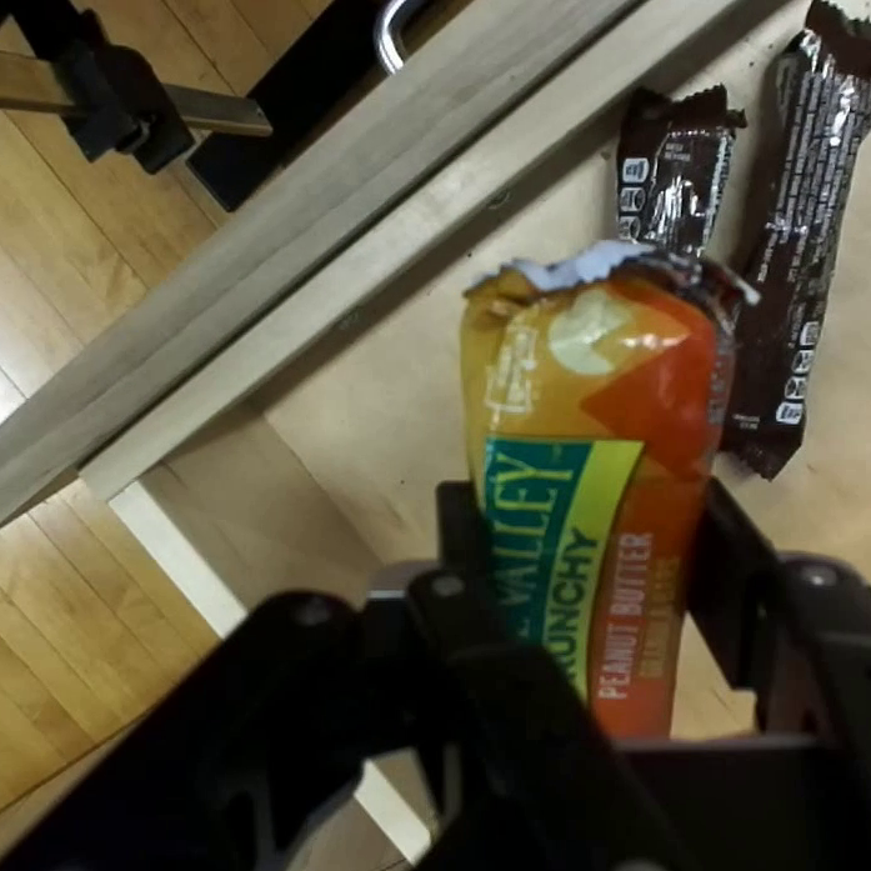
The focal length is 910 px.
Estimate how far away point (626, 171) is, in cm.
27.5
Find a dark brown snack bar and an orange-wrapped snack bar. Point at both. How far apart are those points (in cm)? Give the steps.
Dark brown snack bar: at (675, 145), depth ~ 26.8 cm
Orange-wrapped snack bar: at (597, 335), depth ~ 13.4 cm
Gap across the image ~ 8.7 cm
Depth gap = 26.8 - 13.4 = 13.4 cm
Total distance = sqrt(gap across the image**2 + depth gap**2) = sqrt(8.7**2 + 13.4**2) = 16.0 cm
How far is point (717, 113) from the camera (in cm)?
26.6
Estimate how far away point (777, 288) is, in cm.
27.1
